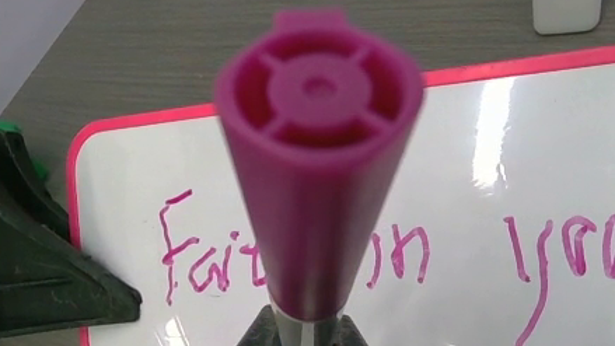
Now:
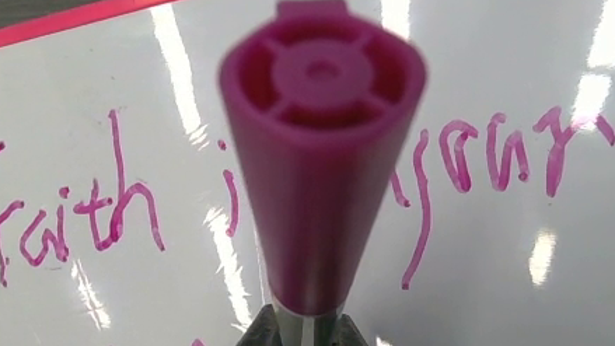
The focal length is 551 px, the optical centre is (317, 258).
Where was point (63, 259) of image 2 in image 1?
[223, 289]
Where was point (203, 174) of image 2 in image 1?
hidden
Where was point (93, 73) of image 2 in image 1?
hidden
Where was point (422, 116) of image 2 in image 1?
[547, 208]
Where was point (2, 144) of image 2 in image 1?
[190, 191]
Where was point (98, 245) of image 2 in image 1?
[255, 281]
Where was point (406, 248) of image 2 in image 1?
[522, 317]
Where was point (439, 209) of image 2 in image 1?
[555, 287]
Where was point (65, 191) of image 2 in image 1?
[235, 234]
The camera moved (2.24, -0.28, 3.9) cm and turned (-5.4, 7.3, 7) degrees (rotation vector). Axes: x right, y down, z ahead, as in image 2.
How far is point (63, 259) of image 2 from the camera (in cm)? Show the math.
Same point in image 1: (223, 289)
Lens distortion: small
Corrected for the turn = (223, 289) rotated by (5.4, -7.3, -7) degrees = (151, 253)
Shift in x = 151 - 63 = 88 px
Pixels from centre = 151 - 317 = -166 px
Depth = (focal length * move right - pixels from centre * move ahead) / shift = (551 * 2.24 - (-166) * 3.9) / 88 = (1234.24 - (-647.4)) / 88 = 1881.64 / 88 = 21.4 cm
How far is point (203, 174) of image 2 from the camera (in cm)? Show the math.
Same point in image 1: hidden, so can't triangulate
Depth ~ 18.7 cm
